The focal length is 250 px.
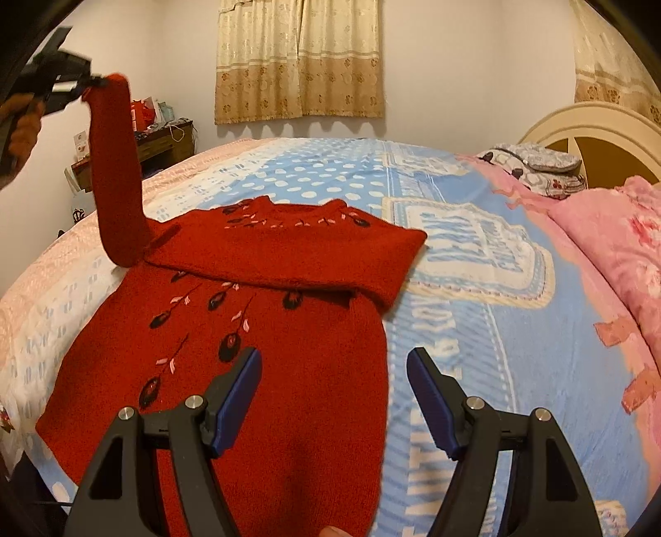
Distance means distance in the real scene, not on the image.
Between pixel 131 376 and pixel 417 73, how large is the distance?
2.297 m

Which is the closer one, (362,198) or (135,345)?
(135,345)

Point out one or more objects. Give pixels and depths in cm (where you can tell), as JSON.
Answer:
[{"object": "red knit sweater", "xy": [265, 372]}, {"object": "bed", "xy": [496, 289], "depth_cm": 27.0}, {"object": "sleeve", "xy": [118, 178]}, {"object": "cream headboard", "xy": [599, 128]}]

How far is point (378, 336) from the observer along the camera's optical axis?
208 mm

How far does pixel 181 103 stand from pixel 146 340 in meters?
2.747

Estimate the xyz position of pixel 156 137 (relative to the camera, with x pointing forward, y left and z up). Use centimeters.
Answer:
(146.1, 146.8, 122.7)

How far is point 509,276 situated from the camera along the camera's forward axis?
288 millimetres

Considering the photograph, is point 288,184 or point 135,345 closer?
point 135,345

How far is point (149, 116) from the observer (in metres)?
1.499

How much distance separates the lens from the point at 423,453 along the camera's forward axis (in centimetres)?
14.1

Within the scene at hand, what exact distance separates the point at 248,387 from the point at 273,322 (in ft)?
0.436

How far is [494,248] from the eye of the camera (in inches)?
13.53

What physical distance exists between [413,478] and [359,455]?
43 mm

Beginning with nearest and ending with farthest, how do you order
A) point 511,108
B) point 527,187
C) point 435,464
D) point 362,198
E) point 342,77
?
point 435,464 → point 362,198 → point 527,187 → point 511,108 → point 342,77

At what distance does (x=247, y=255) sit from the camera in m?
0.288

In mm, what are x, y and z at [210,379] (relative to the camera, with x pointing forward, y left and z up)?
(177, 98, -76)

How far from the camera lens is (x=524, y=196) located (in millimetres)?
586

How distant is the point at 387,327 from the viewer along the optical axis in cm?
23.2
